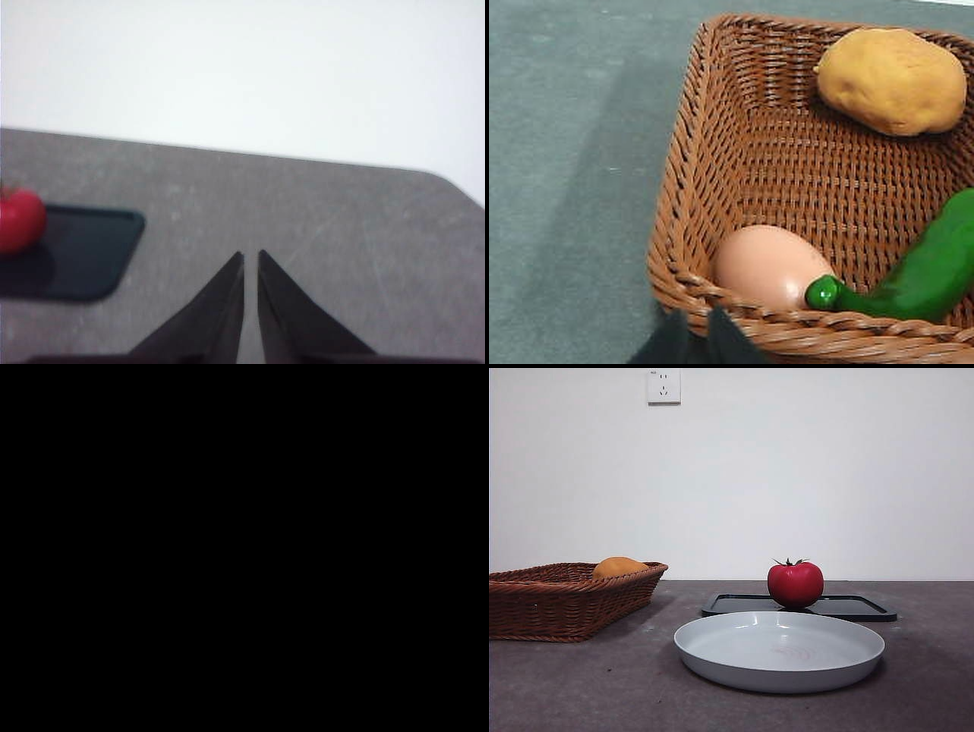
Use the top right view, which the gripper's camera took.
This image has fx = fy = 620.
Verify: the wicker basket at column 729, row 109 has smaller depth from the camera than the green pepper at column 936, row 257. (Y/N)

N

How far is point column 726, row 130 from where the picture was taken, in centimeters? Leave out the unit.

36.5

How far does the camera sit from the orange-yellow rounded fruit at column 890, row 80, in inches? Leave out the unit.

14.8

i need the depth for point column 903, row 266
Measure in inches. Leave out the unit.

10.9

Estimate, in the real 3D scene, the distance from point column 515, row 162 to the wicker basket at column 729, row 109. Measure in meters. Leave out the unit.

0.132

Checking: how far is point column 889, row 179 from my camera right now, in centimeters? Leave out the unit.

37.8

